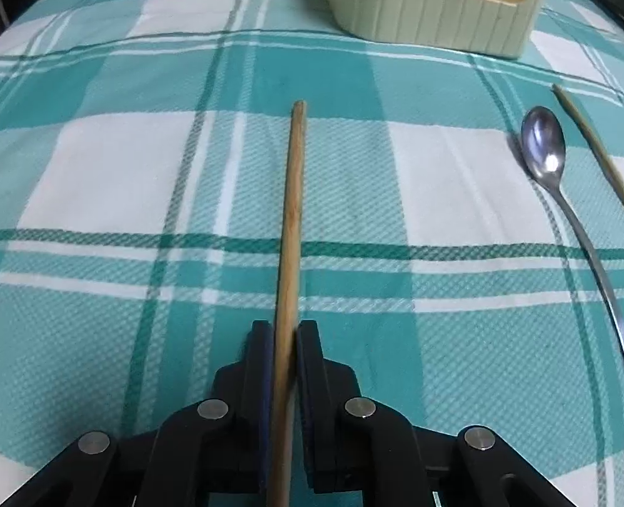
### Distance of pixel (542, 95) from the lens?
(a) 18.8 inches (b) 8.8 inches (c) 40.1 inches
b

### what depth is pixel (144, 145) at
(a) 4.6 inches (b) 6.7 inches (c) 9.8 inches
b

### Pixel (576, 374): less than 12 inches from camera?
(a) No (b) Yes
b

### Give an estimate of the distance between pixel (144, 145) and pixel (198, 13).
(a) 6.0 inches (b) 9.3 inches (c) 3.9 inches
a

### What's the camera's distance to pixel (137, 371)?
(a) 1.1 inches (b) 2.3 inches (c) 4.6 inches (d) 0.6 inches
c

### Give me the direct distance from pixel (220, 126) to pixel (137, 371).
(a) 3.2 inches (b) 4.8 inches
b

### please estimate depth for pixel (162, 245)
(a) 5.6 inches (b) 3.0 inches
a

### What distance is pixel (220, 126) from the camera at?
(a) 24.5 inches (b) 3.8 inches (c) 7.0 inches (d) 13.1 inches
c

